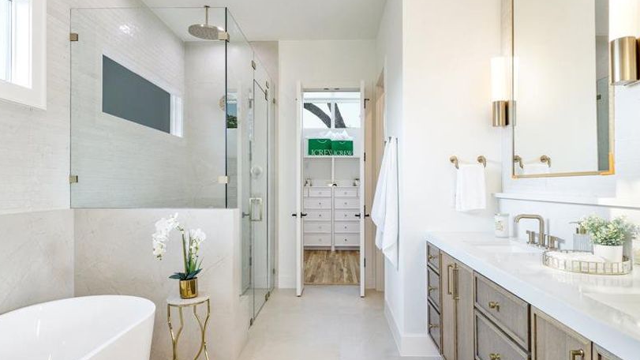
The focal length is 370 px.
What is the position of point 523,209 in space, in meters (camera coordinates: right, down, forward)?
(1.26, 0.19, 2.26)

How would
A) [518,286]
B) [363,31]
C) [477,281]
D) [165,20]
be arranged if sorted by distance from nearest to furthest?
[518,286], [477,281], [165,20], [363,31]

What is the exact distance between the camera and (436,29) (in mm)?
2588

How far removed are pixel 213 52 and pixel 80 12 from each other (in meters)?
0.88

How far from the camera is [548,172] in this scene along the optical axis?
206 cm

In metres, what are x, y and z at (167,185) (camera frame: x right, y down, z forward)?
(-1.05, 0.04, 2.53)

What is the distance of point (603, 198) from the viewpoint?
5.17 ft

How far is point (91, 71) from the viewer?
2.50 m

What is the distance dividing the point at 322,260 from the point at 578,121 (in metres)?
4.61

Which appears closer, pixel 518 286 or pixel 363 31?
pixel 518 286

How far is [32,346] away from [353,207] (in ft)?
18.3

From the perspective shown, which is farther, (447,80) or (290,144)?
(290,144)

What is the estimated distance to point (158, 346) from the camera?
2385mm

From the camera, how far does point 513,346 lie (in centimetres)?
132

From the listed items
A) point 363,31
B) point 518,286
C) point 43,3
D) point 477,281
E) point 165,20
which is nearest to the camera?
point 518,286

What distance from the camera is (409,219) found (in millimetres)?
2573

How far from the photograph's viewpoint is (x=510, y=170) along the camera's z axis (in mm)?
2444

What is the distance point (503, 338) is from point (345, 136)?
6.04 meters

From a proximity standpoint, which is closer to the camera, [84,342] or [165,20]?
[84,342]

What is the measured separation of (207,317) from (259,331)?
0.93 m

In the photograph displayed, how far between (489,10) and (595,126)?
1.29 meters

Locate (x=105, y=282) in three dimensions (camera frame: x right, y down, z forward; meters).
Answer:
(-1.42, 0.68, 2.42)

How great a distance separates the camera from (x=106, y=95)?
2.54 meters
